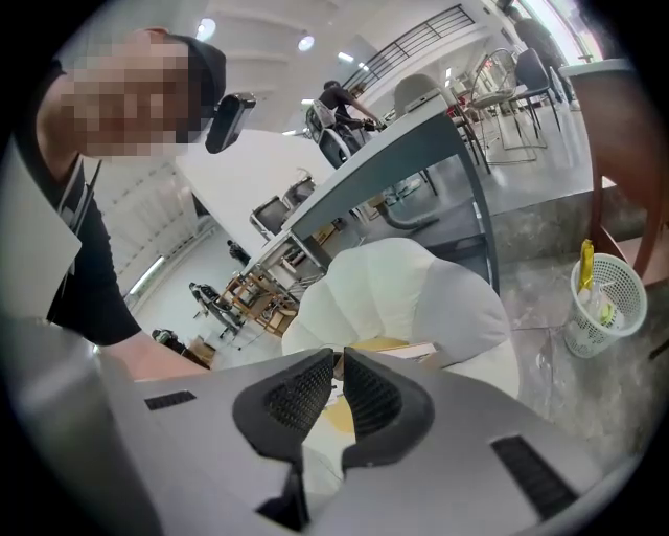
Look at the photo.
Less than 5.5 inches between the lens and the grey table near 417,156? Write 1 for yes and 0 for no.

0

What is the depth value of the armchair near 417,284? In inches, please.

around 17.3 inches

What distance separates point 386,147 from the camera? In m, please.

around 0.298 meters

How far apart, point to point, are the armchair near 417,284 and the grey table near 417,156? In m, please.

around 0.339 meters

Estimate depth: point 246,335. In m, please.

around 3.038 meters

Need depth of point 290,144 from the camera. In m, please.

around 3.527 meters

